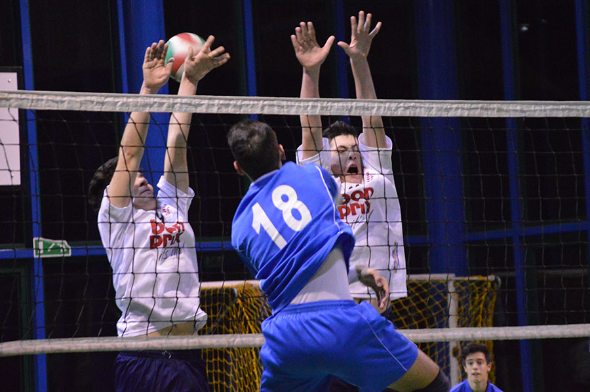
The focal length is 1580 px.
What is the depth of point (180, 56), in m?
10.36
